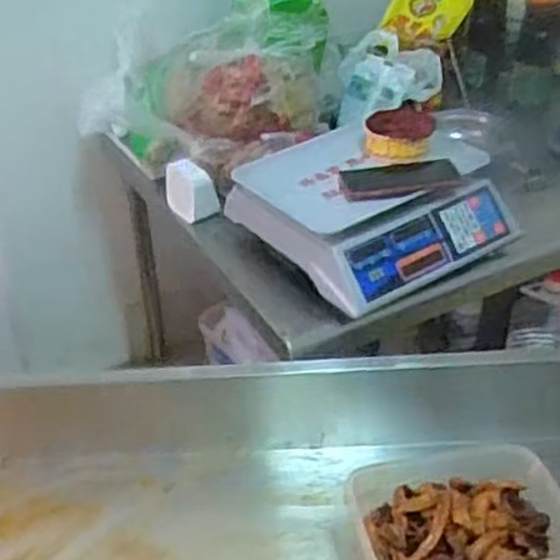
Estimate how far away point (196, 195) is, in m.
1.212
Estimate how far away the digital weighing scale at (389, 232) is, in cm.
115.8
